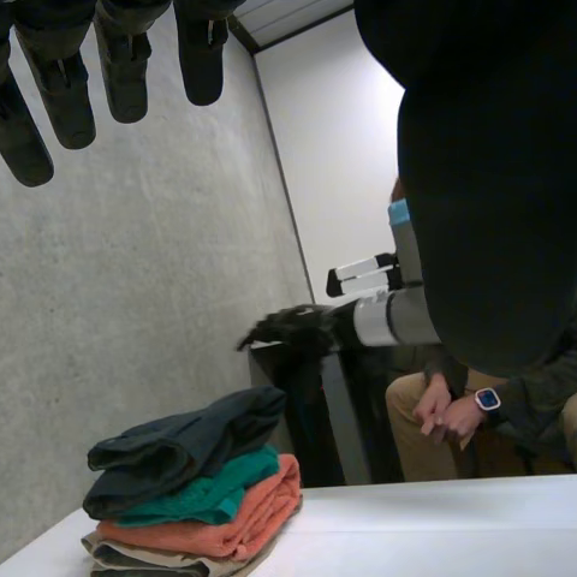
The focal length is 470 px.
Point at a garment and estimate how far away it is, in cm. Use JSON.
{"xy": [210, 499], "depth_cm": 52.6}
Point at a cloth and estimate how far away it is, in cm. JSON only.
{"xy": [154, 457], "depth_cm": 54.4}
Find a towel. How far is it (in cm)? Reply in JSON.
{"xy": [117, 559], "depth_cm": 57.1}
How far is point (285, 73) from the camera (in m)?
2.863
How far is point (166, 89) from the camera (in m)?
1.683
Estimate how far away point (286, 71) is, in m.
2.859
